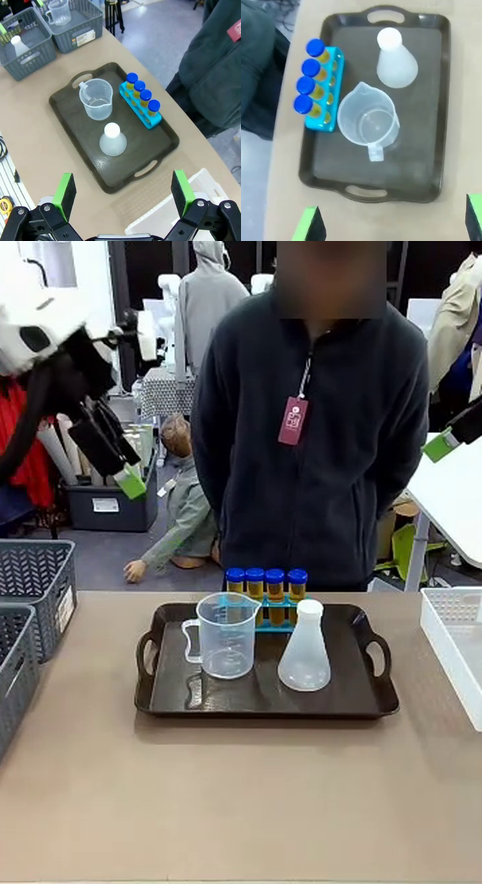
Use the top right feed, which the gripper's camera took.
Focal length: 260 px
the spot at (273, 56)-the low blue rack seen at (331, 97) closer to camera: low blue rack seen at (331, 97)
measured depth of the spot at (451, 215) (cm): 46.6
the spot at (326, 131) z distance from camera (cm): 53.2
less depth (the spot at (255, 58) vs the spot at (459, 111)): spot at (459, 111)
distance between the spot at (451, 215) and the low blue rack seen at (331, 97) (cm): 33.6
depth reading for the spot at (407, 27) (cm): 55.9
